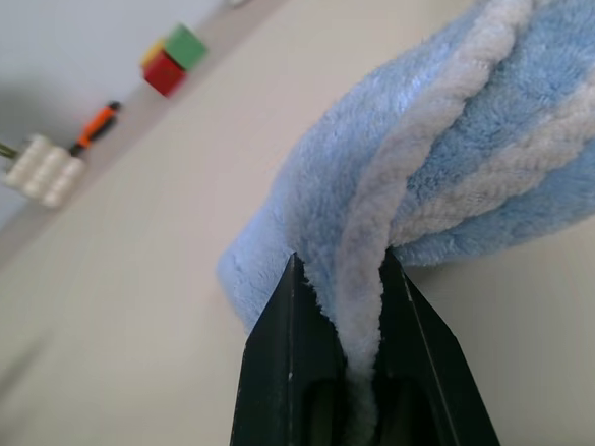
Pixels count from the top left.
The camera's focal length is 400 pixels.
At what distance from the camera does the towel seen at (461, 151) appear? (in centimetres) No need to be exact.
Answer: 7 centimetres
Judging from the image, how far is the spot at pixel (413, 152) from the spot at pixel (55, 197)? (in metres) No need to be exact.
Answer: 0.65 metres
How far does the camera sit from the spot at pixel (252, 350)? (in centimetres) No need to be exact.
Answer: 6 centimetres
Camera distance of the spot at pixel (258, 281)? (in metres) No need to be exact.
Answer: 0.12 metres
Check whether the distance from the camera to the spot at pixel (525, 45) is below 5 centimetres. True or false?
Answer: false
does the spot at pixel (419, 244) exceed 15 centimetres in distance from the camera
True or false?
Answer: false
